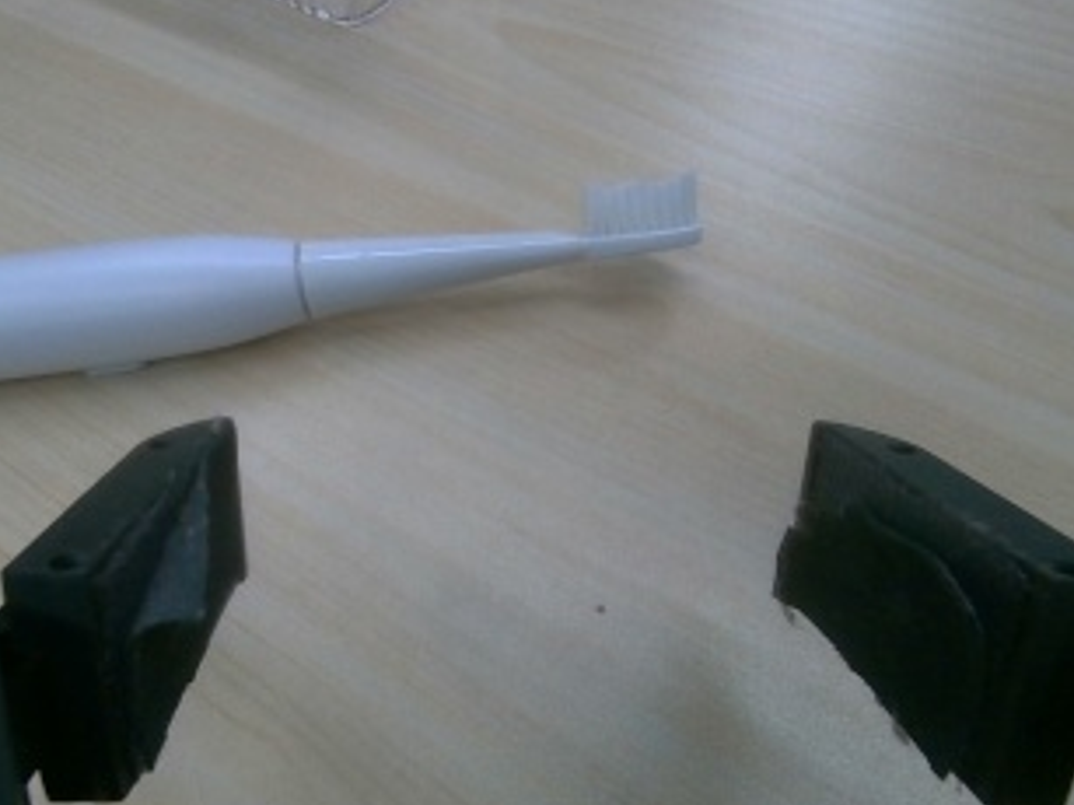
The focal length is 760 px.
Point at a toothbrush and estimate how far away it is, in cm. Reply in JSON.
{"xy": [110, 306], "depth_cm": 15.0}
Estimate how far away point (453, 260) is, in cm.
15.6
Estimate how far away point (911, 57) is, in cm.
19.7
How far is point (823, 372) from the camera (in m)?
0.153
